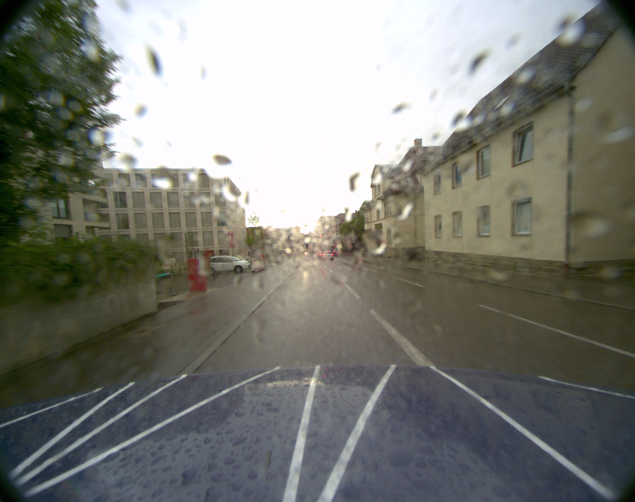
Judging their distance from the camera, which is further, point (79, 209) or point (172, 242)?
point (172, 242)

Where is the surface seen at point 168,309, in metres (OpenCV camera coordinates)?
(-4.66, 1.73, 6.94)

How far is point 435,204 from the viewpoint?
1626 centimetres

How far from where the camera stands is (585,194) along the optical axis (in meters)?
7.66

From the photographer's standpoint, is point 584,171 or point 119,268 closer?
point 119,268

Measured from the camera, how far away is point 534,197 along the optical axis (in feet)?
29.6

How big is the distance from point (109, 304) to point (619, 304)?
1183 centimetres

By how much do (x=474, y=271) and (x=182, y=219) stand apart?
46.2 meters

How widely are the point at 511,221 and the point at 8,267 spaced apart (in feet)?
49.4

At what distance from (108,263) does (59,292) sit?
1075 mm

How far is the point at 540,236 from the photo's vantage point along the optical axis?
8.92 meters

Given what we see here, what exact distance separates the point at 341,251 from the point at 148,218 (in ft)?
158

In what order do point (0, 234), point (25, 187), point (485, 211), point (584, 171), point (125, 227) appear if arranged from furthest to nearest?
point (125, 227)
point (485, 211)
point (584, 171)
point (25, 187)
point (0, 234)

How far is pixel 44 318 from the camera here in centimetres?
345

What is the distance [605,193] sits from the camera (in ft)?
25.2

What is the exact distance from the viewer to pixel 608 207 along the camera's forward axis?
773cm

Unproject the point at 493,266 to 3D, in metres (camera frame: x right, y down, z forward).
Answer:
(8.83, 0.67, 11.25)

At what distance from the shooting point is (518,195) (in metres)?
9.72

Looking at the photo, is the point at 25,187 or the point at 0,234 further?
the point at 25,187

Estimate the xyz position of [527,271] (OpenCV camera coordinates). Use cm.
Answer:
(906, 77, 969)

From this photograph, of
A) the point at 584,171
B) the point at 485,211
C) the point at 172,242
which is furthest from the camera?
the point at 172,242

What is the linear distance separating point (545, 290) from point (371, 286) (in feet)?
18.6

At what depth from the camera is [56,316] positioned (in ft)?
11.9
